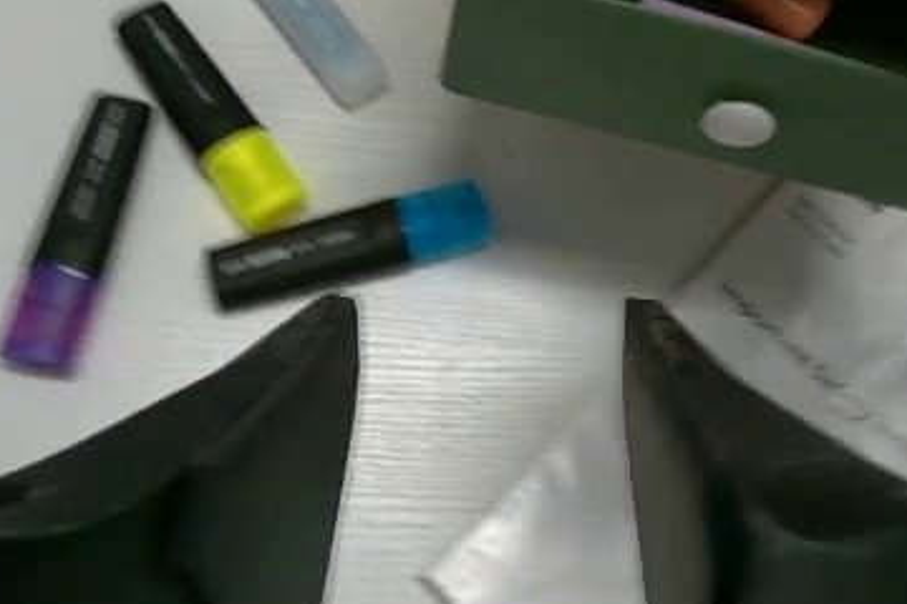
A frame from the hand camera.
Compared with the right side of the image, does the left side show more or less of the yellow-capped highlighter at x=230, y=147?
Answer: more
If this photo were flipped top-to-bottom, on which side of centre would the yellow-capped highlighter at x=230, y=147 be: left or right?
Answer: left
